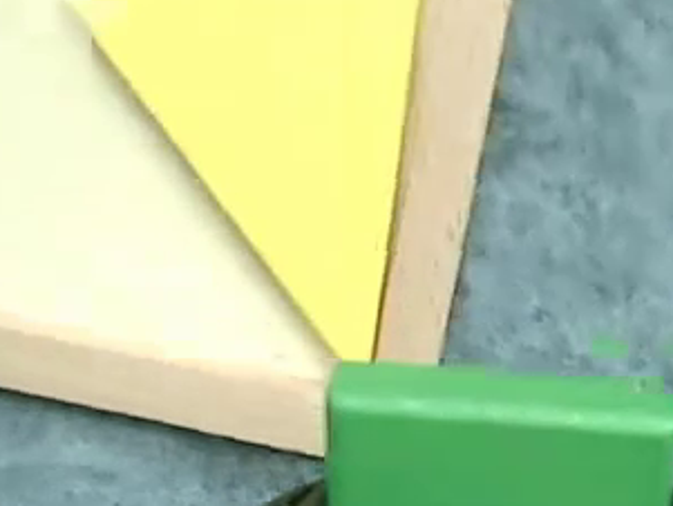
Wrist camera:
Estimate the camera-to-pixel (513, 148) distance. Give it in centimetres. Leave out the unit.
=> 15.5
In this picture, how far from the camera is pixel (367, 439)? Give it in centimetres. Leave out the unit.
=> 10.7
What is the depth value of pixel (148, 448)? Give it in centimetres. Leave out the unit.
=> 17.3
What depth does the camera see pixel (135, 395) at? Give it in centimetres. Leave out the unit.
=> 16.3
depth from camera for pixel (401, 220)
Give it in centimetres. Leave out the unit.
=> 15.1
